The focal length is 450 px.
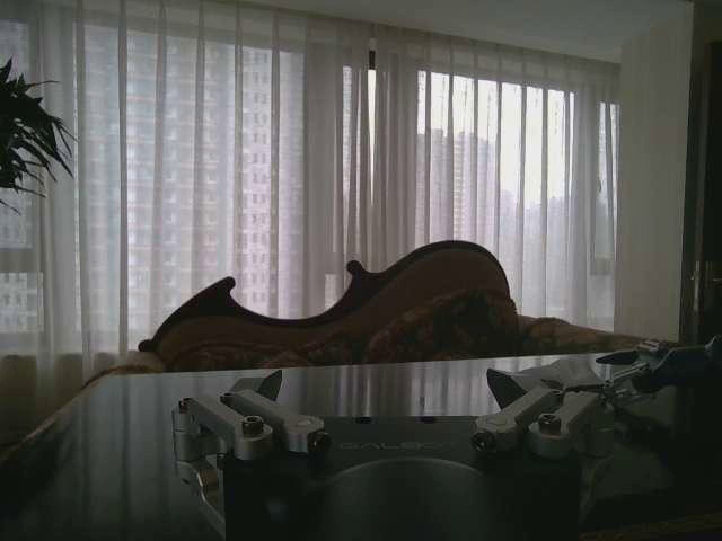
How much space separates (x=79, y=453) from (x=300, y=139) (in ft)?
7.595

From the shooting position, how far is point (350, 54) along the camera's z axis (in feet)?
8.519

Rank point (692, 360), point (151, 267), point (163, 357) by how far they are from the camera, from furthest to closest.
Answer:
point (151, 267) > point (163, 357) > point (692, 360)

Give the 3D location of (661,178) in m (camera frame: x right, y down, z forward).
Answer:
(1.540, -0.494, 2.261)

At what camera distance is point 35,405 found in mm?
2237

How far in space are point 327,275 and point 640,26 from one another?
2.144m

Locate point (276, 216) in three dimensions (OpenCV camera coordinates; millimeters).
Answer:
(-475, -325, 2495)

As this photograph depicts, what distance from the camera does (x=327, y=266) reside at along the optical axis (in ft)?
8.492

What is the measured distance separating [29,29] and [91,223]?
0.970 meters

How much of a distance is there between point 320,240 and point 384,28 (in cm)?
133.6

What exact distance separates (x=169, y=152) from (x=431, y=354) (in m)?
1.703

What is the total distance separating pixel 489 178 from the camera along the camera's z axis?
287.3 centimetres

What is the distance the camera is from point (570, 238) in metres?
3.059

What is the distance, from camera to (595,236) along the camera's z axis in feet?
10.242

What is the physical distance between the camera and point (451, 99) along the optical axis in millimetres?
2791

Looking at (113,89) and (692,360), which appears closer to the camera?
(692,360)

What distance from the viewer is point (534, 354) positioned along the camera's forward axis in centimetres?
176.5

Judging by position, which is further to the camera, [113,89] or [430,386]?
[113,89]

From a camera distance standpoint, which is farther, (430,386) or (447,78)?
(447,78)

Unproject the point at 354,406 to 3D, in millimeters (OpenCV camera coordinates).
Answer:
(-8, 158, 534)

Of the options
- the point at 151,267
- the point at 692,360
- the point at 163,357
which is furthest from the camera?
the point at 151,267

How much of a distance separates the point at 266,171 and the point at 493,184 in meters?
1.442

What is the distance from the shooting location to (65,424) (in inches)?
18.66
